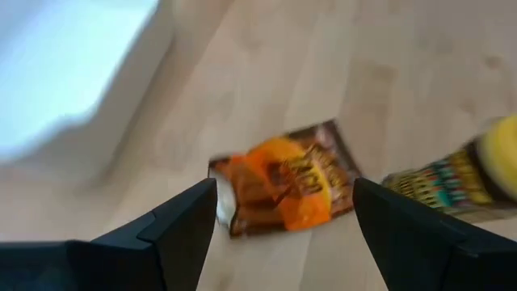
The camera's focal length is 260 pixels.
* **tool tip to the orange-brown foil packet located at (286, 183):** 8.8 centimeters.
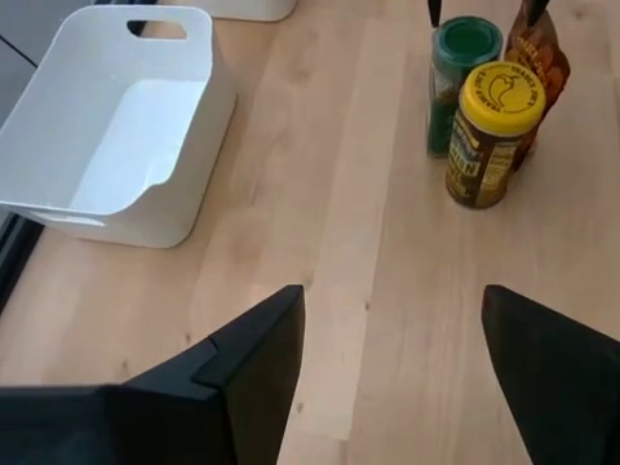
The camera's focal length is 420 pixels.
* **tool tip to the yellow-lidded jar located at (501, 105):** 18.0 centimeters.
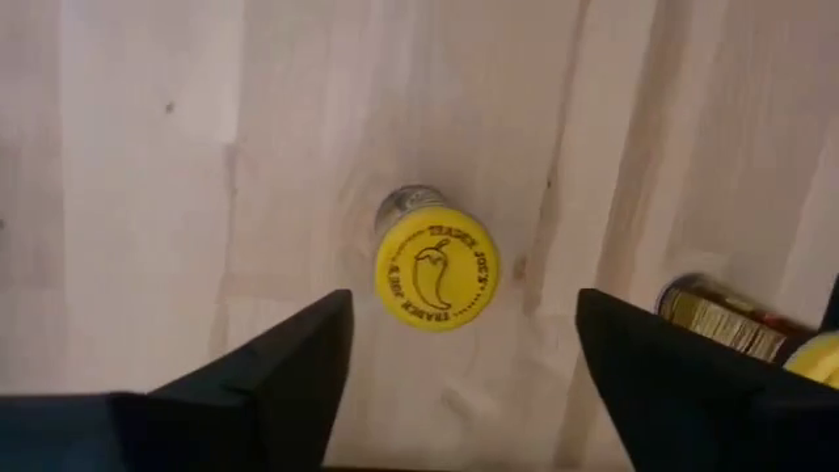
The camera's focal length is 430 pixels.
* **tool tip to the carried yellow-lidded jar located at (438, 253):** 4.8 centimeters.
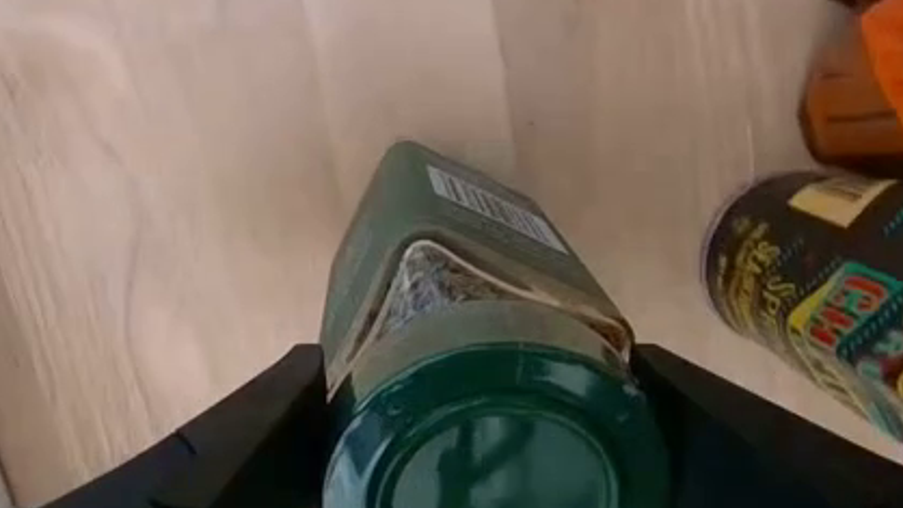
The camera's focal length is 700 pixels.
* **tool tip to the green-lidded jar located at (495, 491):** 2.6 centimeters.
